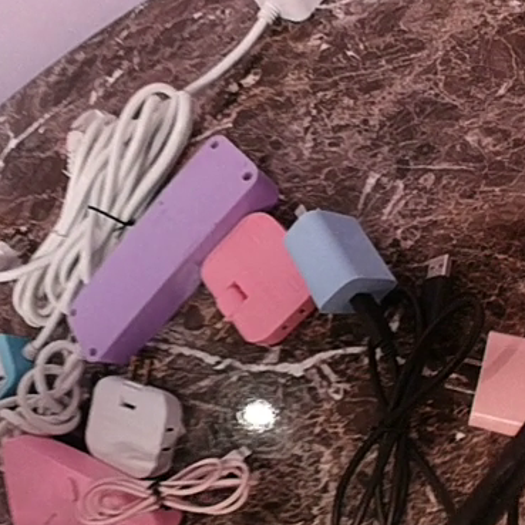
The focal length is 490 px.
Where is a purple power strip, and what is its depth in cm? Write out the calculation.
Position in the image: (142, 282)
Edges: (133, 227), (197, 285)
Span in the image = sqrt((197 - 133)^2 + (285 - 227)^2) = 86 px
Real span: about 5.5 cm
Depth = focal length * real span / span in the image = 490 * 5.5 / 86 = 31.3 cm
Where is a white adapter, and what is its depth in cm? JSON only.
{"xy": [134, 430], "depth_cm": 29.0}
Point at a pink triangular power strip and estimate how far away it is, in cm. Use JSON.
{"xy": [49, 473], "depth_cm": 28.6}
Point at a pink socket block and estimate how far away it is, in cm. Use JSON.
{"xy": [251, 275], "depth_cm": 26.5}
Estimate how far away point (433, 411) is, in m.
0.22
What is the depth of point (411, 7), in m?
0.26
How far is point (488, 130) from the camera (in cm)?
22.4
